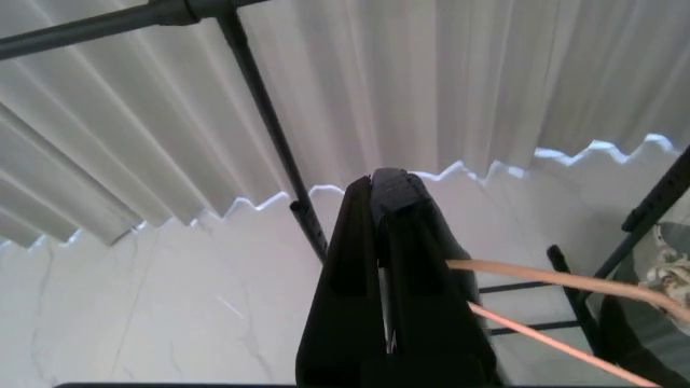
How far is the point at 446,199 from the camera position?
149.0cm

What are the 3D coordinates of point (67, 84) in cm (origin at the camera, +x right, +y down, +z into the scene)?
(-87.9, -35.9, 109.7)

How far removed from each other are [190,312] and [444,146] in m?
1.23

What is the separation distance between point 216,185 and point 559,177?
58.20 inches

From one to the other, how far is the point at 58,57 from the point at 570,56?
159.7 cm

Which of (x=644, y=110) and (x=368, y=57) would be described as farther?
(x=644, y=110)

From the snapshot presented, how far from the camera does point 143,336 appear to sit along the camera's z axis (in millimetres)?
1369

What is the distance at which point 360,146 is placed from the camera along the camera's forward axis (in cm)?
144.7

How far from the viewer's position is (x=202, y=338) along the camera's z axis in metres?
1.32

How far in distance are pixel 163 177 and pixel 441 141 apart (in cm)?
117.2

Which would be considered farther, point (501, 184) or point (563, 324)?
point (501, 184)

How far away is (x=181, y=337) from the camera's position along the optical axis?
133.9cm

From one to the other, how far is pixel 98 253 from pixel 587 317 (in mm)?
2031

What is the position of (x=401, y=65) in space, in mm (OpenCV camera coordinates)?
(193, -440, 1160)

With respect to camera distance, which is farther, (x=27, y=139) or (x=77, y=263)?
(x=77, y=263)

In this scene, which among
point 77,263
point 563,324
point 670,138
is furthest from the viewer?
point 77,263

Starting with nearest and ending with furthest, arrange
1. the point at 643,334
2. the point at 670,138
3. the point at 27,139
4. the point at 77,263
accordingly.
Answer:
the point at 643,334, the point at 27,139, the point at 670,138, the point at 77,263

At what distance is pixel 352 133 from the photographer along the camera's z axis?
1.38m

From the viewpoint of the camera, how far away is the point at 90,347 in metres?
1.38

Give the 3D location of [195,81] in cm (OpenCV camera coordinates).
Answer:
(-49.3, -38.6, 115.7)

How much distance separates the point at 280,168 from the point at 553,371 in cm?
119.1

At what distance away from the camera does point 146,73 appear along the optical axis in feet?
3.69

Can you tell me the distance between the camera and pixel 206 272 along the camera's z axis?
59.07 inches
